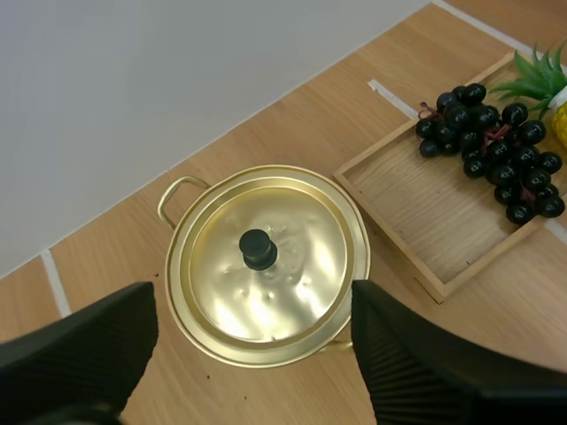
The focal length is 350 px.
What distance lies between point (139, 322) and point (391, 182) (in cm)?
30.5

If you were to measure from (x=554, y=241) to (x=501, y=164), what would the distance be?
3.42 inches

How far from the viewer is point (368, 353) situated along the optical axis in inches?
3.88

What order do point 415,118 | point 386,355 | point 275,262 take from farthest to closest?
point 415,118 → point 275,262 → point 386,355

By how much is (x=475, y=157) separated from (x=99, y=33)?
1.142 feet

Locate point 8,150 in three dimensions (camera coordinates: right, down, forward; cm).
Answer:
(-24.8, -5.3, 30.0)

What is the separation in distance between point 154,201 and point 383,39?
0.370 metres

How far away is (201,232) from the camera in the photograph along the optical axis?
30.3cm

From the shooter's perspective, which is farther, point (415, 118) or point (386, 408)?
point (415, 118)

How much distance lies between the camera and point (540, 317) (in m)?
0.291

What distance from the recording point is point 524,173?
30.3 cm

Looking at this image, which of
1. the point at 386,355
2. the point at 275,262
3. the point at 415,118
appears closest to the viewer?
the point at 386,355

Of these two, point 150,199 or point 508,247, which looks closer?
point 508,247

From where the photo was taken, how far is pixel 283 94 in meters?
0.450

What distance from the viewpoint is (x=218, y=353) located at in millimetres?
255

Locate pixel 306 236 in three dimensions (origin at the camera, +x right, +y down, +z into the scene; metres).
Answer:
(0.013, 0.022, 0.282)

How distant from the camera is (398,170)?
36.7 cm

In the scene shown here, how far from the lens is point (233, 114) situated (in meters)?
0.427

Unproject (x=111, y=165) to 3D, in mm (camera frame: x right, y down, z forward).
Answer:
(-196, -49, 376)

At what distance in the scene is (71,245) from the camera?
41.0cm

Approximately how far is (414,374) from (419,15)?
528mm

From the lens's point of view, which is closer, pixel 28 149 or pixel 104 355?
pixel 104 355

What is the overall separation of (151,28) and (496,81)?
0.372 metres
